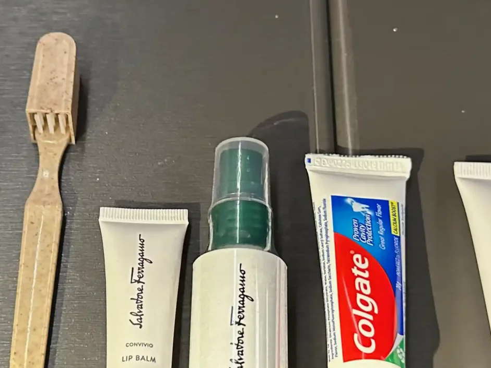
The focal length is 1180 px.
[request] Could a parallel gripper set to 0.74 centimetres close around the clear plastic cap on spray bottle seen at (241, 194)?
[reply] no
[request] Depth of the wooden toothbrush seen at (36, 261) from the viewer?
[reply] 38.4 centimetres
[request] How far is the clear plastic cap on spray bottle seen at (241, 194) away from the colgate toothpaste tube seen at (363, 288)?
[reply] 4.8 centimetres
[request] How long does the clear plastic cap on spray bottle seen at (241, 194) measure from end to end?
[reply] 3.4 centimetres
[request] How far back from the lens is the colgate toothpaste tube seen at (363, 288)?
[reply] 36.2 centimetres
